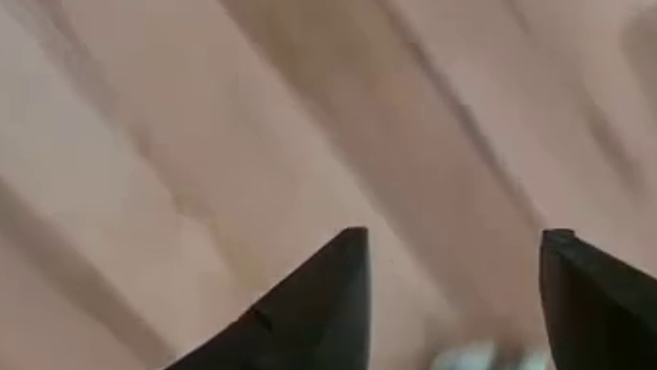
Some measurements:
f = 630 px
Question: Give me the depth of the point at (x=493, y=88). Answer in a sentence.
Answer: The distance between the lens and the point at (x=493, y=88) is 19.9cm.

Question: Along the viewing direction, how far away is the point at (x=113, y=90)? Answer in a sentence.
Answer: Seen from the camera, the point at (x=113, y=90) lies at a depth of 19.9cm.

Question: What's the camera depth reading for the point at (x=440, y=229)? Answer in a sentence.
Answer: In this image, the depth of the point at (x=440, y=229) is roughly 21.7cm.

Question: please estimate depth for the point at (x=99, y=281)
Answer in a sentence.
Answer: The distance from the camera to the point at (x=99, y=281) is 22.3cm.

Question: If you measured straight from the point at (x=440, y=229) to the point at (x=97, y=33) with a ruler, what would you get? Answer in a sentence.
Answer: The actual distance between the point at (x=440, y=229) and the point at (x=97, y=33) is close to 12.6cm.

